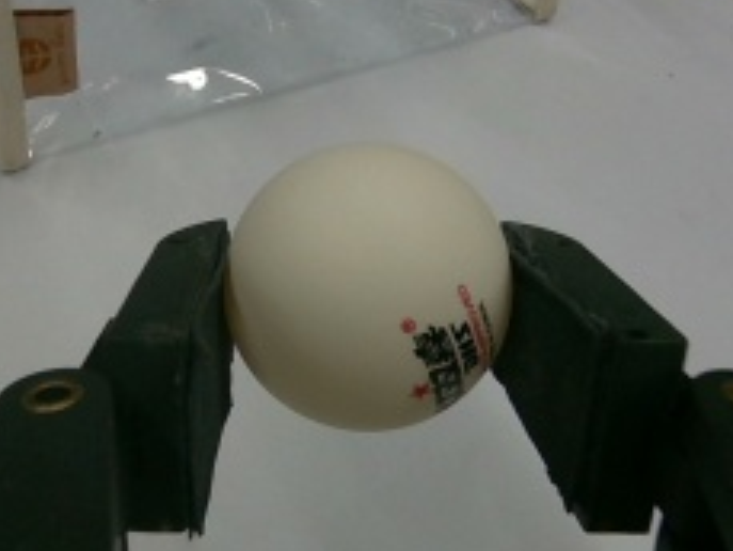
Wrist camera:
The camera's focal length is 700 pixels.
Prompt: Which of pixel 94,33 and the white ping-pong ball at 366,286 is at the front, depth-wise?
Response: the white ping-pong ball at 366,286

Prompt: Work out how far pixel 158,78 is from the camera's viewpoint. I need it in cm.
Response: 26.0 cm

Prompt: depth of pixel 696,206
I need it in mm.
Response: 279 mm

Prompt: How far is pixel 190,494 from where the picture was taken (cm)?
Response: 7.1 cm

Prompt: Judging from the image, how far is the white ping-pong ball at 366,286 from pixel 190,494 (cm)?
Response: 2.8 cm

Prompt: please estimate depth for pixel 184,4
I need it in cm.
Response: 28.6 cm

